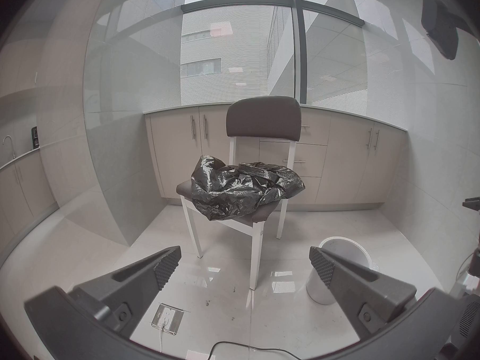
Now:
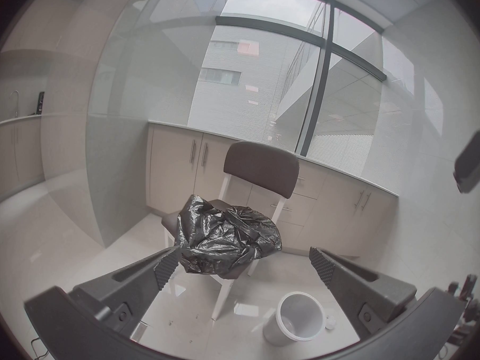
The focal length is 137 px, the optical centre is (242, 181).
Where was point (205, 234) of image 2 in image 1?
[222, 185]
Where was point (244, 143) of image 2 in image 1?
[240, 101]
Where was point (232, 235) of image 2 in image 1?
[250, 182]
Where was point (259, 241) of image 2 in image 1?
[280, 182]
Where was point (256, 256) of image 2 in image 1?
[280, 195]
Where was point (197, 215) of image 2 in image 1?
[210, 168]
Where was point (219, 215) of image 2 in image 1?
[233, 170]
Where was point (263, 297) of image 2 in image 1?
[298, 256]
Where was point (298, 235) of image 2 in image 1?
[317, 188]
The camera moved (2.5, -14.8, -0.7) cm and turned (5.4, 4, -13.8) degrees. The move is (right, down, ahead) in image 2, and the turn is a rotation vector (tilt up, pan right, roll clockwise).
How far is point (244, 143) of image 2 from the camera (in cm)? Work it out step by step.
Match in image 1: (240, 101)
Lens distortion: too large to triangulate
Depth by eye ≈ 69.7 cm
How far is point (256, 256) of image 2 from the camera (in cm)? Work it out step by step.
Match in image 1: (280, 195)
Lens distortion: too large to triangulate
Depth by eye ≈ 42.9 cm
